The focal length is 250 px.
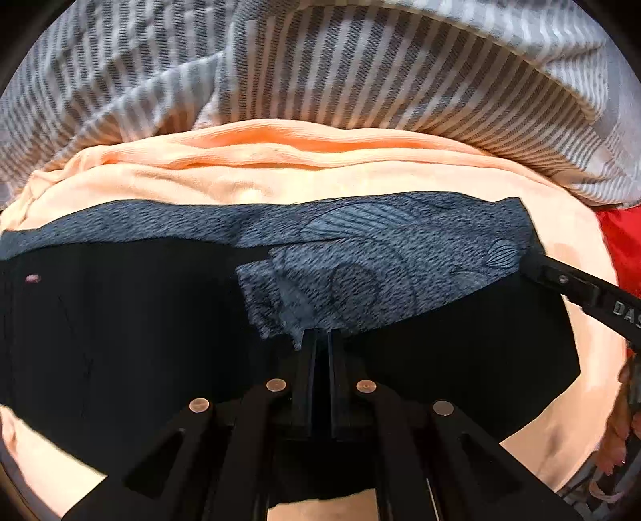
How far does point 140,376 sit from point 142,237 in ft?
0.339

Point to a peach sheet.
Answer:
(280, 180)

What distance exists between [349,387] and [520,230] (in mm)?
220

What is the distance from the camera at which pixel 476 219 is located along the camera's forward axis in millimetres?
178

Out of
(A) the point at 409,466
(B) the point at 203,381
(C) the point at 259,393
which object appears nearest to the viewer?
(A) the point at 409,466

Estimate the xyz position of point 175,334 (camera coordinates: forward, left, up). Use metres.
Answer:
(0.128, 0.089, -0.038)

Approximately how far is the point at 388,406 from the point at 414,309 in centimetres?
8.7

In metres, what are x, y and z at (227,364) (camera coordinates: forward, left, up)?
(0.126, 0.054, -0.053)

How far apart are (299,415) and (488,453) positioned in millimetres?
59

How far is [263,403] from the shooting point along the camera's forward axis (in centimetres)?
6.9

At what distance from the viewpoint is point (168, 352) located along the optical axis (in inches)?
4.87

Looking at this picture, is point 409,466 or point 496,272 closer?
point 409,466

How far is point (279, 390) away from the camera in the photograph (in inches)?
3.01

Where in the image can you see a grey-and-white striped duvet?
[360,72]

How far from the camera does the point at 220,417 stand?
6.4cm

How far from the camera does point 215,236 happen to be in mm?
162

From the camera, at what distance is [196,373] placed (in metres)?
0.121

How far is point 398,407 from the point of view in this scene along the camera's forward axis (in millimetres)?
69

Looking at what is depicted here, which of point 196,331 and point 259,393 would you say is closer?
point 259,393

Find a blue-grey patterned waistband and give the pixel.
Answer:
[381,261]
